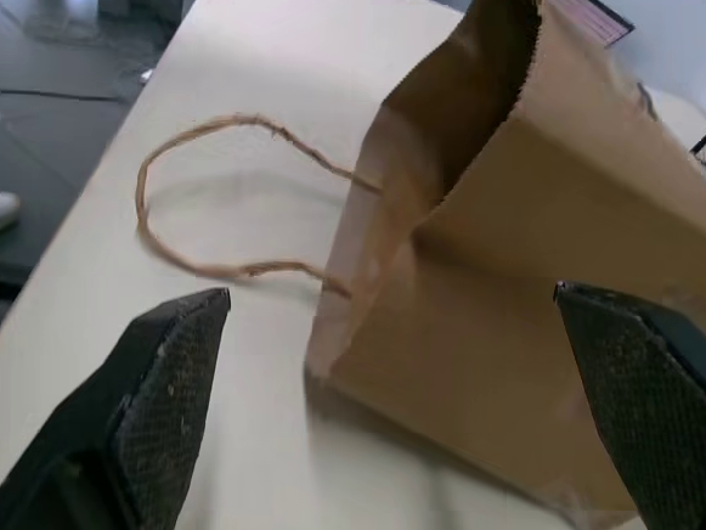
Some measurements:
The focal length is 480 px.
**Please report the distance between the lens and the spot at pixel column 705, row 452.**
2.5 inches

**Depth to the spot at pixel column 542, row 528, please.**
6.3 inches

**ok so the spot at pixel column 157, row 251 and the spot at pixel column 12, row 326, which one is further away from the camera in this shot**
the spot at pixel column 157, row 251

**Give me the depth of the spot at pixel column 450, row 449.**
6.2 inches

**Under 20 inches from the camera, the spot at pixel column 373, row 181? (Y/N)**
Y

